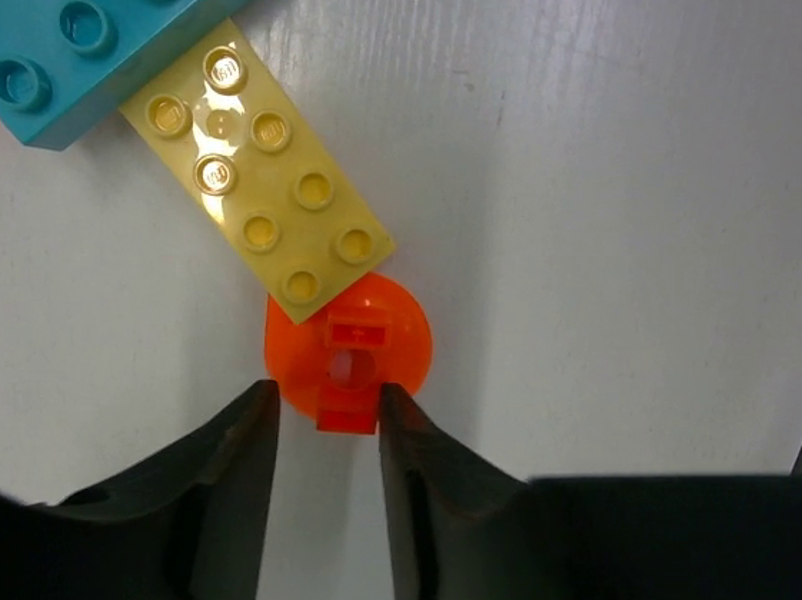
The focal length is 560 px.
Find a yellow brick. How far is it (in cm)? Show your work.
Location: (216, 116)
Endpoints: (173, 63), (352, 282)
Span in pixels = sqrt((352 - 173)^2 + (282 - 63)^2) = 283 px
True span: about 6.2 cm
Distance = focal length * true span / span in pixels = 560 * 6.2 / 283 = 12.3 cm
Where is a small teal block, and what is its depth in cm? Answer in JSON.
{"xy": [53, 53], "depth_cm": 10.2}
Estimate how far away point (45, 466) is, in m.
0.165
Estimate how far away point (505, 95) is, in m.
0.139
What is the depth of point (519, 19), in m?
0.133
